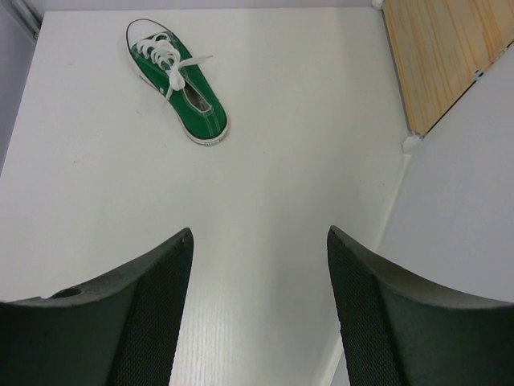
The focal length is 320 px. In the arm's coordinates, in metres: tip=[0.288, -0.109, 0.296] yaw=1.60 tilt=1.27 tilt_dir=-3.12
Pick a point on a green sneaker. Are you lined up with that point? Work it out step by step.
Green sneaker: at (163, 60)
Going straight down, the gripper lands at: (254, 291)
Error right in the picture ≈ -0.133 m
Error up in the picture ≈ 0.308 m
Picture right, in the arm's axes = (cos(yaw), sin(yaw)) = (cos(1.60), sin(1.60)) = (-0.029, 1.000)
Picture up, in the arm's axes = (-sin(yaw), cos(yaw)) = (-1.000, -0.029)
Move = error right * picture right + error up * picture up = -0.133 * (-0.029, 1.000) + 0.308 * (-1.000, -0.029) = (-0.304, -0.142) m
New position = tip + move = (0.288, -0.109) + (-0.304, -0.142) = (-0.016, -0.251) m
Length of the move = sqrt((-0.304)^2 + (-0.142)^2) = 0.336 m
Lined up (within 0.02 m)? 0.336 >= 0.02, so no
